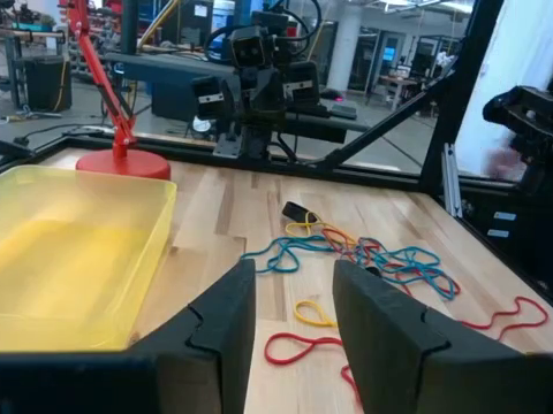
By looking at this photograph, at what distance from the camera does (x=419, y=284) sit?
13.91 inches

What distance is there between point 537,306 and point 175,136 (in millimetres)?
542

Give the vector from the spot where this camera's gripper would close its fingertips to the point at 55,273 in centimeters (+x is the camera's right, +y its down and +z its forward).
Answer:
(-18.1, 3.2, 17.8)

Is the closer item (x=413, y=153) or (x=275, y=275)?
(x=275, y=275)

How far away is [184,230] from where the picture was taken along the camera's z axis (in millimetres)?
371

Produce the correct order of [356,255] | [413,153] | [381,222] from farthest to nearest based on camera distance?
1. [413,153]
2. [381,222]
3. [356,255]

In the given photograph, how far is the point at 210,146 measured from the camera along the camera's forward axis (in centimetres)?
56.9

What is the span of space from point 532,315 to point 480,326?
64 millimetres

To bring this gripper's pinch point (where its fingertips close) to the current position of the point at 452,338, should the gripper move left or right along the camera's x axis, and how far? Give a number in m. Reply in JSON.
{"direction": "right", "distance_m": 0.023}

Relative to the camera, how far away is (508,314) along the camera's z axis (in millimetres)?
334

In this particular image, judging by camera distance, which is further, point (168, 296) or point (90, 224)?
point (90, 224)

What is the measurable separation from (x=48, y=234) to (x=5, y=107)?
10.959 feet

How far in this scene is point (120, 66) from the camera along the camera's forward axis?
55.5 cm

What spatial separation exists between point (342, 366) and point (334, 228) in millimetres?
184

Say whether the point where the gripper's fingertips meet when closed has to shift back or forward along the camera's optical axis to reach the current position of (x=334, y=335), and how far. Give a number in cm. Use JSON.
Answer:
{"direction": "forward", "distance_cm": 17.2}

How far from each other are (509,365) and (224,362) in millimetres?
39

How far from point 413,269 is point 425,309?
1.046ft

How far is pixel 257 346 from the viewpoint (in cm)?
26.1

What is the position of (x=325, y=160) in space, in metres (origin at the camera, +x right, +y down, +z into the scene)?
(0.077, -0.074, 0.596)

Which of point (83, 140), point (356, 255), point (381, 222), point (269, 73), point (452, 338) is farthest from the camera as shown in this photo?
point (83, 140)

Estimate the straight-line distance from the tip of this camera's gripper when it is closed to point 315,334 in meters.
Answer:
0.187

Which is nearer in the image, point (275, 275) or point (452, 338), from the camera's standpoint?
point (452, 338)

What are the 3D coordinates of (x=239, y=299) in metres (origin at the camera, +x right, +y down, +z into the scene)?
(-0.008, 0.019, 0.077)

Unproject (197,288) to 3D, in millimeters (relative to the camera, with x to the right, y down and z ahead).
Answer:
(-65, 66, 302)

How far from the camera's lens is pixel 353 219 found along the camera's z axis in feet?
1.455

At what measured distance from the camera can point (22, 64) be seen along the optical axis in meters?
2.837

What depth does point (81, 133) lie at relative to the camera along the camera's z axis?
54.4 centimetres
